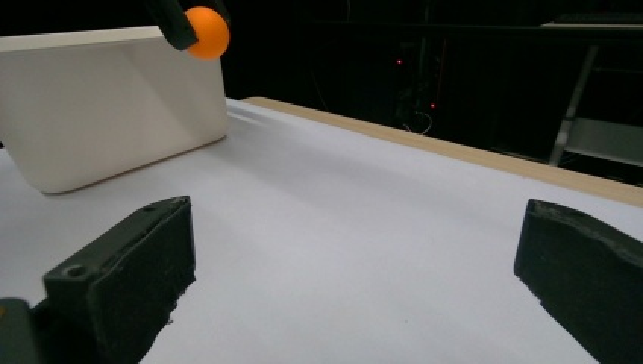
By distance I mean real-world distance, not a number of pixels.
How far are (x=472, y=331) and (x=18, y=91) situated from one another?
41.6 centimetres

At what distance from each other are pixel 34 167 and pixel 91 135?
0.061 metres

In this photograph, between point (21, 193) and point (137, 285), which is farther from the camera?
point (21, 193)

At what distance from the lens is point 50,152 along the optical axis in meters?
0.334

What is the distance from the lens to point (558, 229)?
0.078 metres

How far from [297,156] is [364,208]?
14.3 centimetres

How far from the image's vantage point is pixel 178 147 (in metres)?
0.434

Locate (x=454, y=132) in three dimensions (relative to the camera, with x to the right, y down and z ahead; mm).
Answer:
(674, -249, 1665)

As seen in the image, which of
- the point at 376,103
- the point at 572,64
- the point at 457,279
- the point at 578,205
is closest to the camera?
the point at 457,279

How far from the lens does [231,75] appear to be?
1384 millimetres

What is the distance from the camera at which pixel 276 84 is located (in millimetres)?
1541

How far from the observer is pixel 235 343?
198 millimetres

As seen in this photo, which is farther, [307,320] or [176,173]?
[176,173]

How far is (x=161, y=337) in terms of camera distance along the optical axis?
0.659ft

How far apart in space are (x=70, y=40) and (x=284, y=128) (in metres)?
0.317

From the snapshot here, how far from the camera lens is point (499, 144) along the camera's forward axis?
4.886 ft

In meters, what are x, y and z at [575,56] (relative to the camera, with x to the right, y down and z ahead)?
(0.977, -0.480, 1.255)
